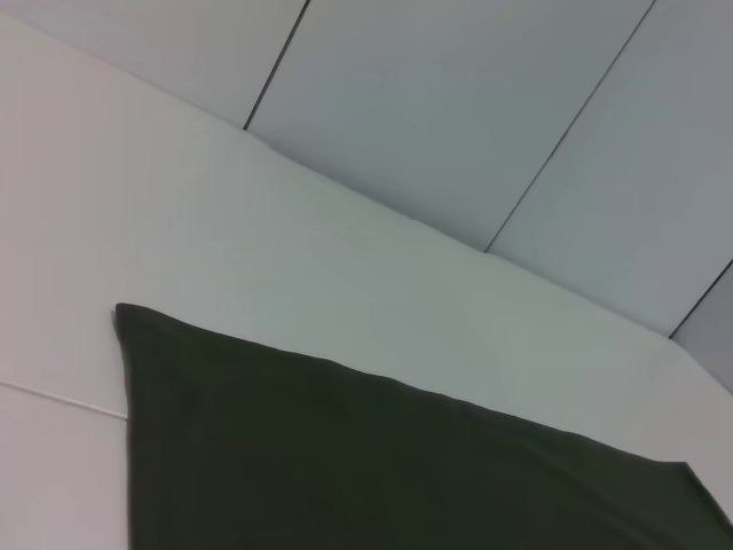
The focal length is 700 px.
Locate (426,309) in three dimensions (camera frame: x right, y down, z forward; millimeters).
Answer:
(64, 28, 654)

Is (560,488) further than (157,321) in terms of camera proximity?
Yes

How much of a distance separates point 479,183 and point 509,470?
52.0 centimetres

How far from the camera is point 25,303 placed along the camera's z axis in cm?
35.1

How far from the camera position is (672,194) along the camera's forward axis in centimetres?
98.8

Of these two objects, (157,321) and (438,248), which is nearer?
(157,321)

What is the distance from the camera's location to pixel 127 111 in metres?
0.675

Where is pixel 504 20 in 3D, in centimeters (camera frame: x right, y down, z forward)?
(17.0, -30.4, 82.3)

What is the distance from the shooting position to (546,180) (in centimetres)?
93.7

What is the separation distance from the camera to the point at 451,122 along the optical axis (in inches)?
34.25

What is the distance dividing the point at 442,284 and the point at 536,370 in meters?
0.137

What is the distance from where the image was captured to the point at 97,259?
1.384ft

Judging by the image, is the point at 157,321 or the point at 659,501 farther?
the point at 659,501

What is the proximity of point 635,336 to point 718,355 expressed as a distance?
14.5 centimetres

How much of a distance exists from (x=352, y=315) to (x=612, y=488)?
0.235 meters

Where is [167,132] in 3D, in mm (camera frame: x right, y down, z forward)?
(-187, -145, 689)

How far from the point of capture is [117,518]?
26.9 cm

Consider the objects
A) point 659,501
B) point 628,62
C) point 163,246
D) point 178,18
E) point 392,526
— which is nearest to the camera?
point 392,526

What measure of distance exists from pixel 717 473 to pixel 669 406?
0.400ft

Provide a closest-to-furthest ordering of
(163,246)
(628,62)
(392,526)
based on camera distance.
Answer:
(392,526) < (163,246) < (628,62)

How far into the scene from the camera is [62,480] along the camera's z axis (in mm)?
271

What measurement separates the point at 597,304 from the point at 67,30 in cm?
79.5

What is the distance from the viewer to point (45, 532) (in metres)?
0.248
